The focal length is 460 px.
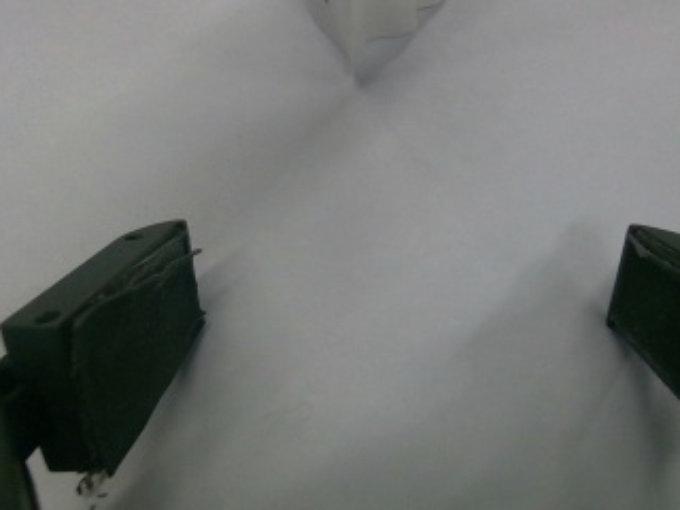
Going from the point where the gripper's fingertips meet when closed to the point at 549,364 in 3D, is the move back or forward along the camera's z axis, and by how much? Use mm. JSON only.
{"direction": "back", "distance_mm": 21}

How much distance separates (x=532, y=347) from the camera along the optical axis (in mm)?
92

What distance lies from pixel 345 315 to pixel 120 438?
0.151ft

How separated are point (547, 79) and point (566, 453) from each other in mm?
95

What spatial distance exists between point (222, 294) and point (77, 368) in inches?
1.68

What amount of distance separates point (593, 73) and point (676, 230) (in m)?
0.05

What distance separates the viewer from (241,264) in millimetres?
102

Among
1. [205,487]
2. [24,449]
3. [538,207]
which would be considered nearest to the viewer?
[24,449]

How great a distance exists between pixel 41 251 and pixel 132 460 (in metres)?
0.05

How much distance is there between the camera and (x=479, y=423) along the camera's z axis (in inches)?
3.40

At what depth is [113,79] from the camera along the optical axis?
126mm

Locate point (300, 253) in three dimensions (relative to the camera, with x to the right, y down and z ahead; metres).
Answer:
(-0.008, 0.000, 0.103)

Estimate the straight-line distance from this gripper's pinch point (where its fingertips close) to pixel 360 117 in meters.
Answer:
0.04

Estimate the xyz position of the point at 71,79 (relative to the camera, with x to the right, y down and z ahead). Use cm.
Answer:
(-7.1, -4.7, 12.7)

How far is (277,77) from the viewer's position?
0.410ft

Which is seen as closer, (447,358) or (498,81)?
(447,358)

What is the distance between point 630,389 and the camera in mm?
88

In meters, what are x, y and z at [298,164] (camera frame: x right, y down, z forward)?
(-0.010, -0.022, 0.113)

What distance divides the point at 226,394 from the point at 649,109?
0.413 ft

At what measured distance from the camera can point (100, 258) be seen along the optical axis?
0.07m

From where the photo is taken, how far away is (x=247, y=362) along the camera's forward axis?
0.306ft

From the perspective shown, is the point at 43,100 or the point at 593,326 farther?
the point at 43,100

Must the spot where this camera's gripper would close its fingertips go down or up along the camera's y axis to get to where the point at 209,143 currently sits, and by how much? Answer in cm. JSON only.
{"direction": "up", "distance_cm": 3.4}

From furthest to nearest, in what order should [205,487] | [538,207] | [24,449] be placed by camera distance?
[538,207] → [205,487] → [24,449]

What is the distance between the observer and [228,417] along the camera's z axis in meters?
0.09

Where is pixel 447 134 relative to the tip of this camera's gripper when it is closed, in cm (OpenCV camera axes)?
(0.9, -3.7, 0.4)

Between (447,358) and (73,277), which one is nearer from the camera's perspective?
(73,277)
